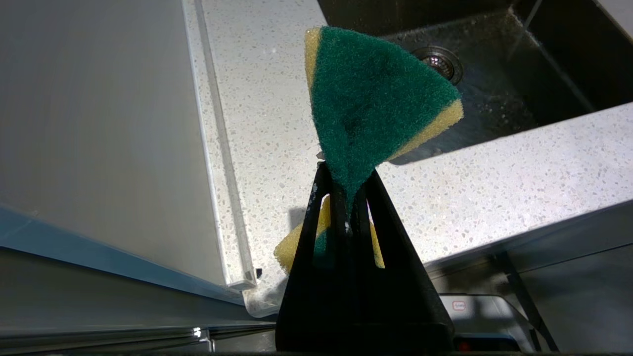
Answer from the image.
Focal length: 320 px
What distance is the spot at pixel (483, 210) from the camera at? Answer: 30.7 centimetres
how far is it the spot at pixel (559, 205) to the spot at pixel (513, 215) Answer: 4.8 centimetres
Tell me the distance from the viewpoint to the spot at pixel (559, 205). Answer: 30.9 centimetres
